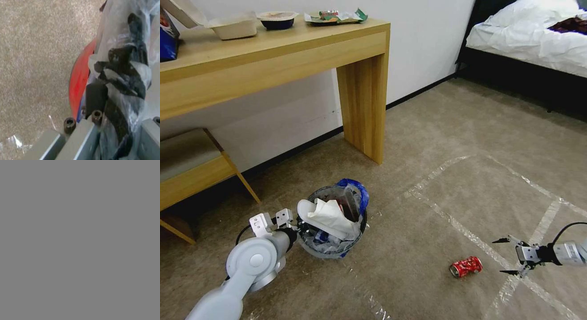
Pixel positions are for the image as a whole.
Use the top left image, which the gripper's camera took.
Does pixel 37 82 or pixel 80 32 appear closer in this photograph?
pixel 37 82

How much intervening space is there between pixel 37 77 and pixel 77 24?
0.196 m

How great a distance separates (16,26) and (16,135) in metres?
0.230

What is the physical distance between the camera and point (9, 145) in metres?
0.349

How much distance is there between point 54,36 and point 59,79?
0.106 metres

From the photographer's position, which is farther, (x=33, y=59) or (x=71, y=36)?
(x=71, y=36)

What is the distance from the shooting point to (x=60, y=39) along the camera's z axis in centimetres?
44.4

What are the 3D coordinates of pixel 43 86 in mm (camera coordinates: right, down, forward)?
(-102, 13, 397)

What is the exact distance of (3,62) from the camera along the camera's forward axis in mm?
378

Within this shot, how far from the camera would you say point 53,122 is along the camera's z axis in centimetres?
39.1

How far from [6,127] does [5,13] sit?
0.241 m

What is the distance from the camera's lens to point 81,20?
487 millimetres

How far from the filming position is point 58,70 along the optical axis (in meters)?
0.419

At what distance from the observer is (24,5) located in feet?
1.420

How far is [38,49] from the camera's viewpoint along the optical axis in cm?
41.4

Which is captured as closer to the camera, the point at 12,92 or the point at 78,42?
the point at 12,92

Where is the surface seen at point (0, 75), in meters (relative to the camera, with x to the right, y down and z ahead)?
(-0.204, -0.009, 0.369)
